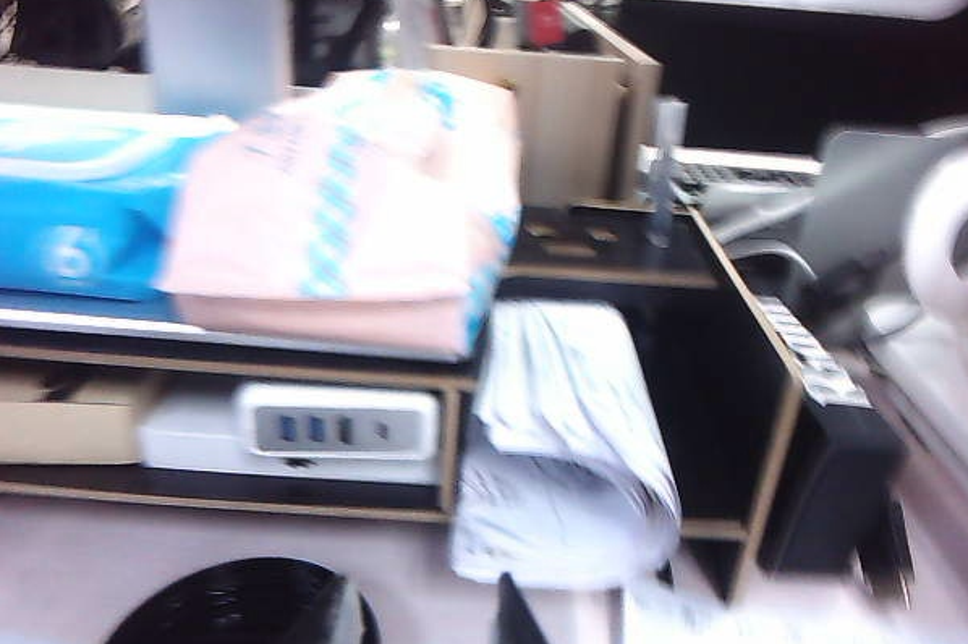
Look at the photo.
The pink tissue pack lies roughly 186 mm from the fingertips.
